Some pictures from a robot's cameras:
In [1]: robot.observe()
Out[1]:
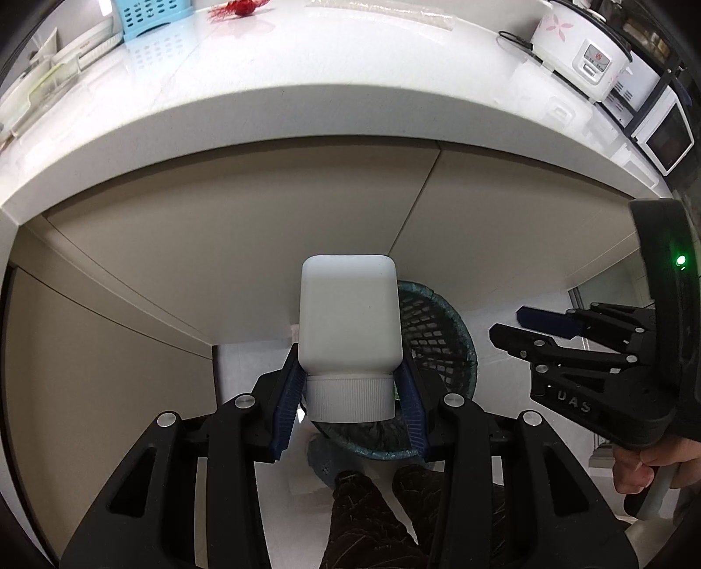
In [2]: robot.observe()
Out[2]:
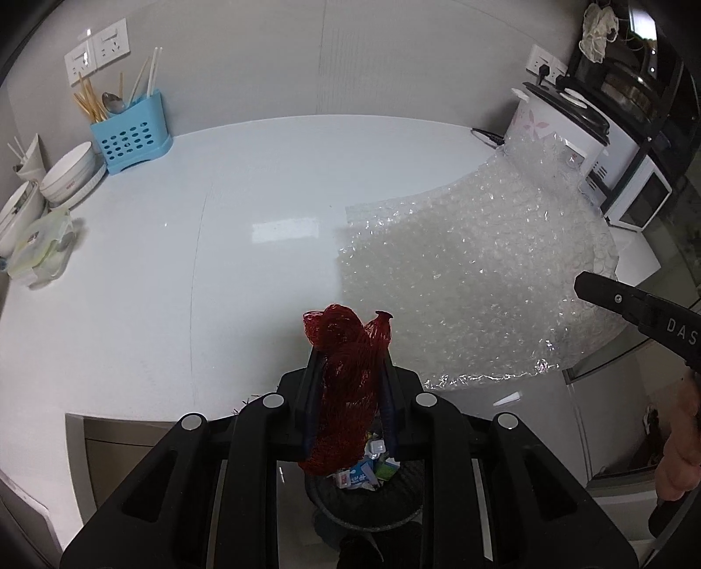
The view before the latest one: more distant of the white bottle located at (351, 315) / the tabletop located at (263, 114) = tabletop
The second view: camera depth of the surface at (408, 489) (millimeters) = 504
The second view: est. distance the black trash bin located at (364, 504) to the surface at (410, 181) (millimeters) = 709
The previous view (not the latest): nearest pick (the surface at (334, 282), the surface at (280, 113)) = surface at (334, 282)
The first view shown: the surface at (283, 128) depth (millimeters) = 136
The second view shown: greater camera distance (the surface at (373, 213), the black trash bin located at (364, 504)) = black trash bin located at (364, 504)
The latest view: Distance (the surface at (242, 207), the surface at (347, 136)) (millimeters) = 260
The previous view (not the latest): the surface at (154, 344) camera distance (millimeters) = 422
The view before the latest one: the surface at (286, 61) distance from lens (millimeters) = 122
